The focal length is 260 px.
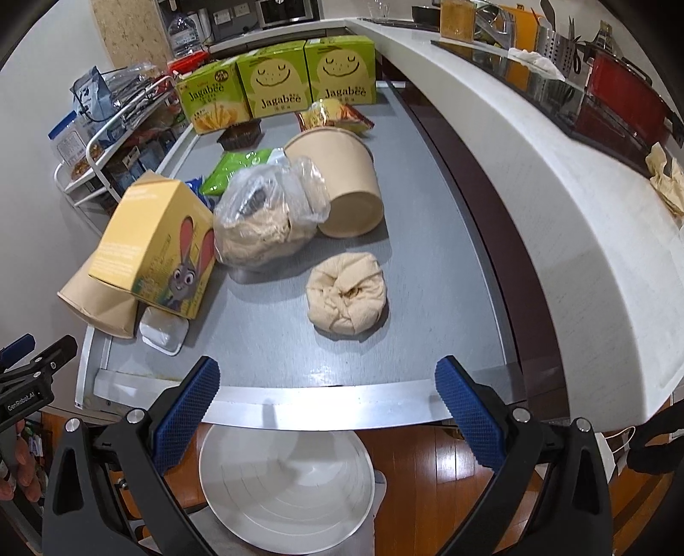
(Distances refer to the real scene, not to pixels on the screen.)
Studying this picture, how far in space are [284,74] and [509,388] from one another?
0.461 meters

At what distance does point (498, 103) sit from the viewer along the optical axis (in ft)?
0.342

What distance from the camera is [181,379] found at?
0.569 ft

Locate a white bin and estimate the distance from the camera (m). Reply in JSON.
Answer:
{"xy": [287, 483], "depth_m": 0.441}

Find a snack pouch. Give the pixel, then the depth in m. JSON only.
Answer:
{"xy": [336, 116], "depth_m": 0.265}

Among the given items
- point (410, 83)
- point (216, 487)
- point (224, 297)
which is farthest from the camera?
point (216, 487)

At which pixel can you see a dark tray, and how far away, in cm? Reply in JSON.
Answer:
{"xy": [240, 134], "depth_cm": 30.6}

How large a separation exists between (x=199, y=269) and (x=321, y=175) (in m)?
0.118

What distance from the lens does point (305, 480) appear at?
0.440 metres

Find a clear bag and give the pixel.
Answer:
[269, 214]

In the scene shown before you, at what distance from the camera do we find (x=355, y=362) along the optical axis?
0.551 ft

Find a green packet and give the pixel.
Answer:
(237, 171)

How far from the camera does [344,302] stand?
0.557 ft

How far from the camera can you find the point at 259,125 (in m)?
0.318

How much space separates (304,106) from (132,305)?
1.232ft

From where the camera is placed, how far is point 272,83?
1.013ft

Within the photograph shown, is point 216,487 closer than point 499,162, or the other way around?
point 499,162

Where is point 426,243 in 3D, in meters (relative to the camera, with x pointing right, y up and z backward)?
(0.081, 0.037, -0.206)

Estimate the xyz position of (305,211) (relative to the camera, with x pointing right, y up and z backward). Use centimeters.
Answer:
(-1.6, 5.1, -16.9)

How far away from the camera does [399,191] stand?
239mm

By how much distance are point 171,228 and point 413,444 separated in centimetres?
87.7

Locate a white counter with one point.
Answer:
(556, 193)

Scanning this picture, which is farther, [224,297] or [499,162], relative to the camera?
[224,297]
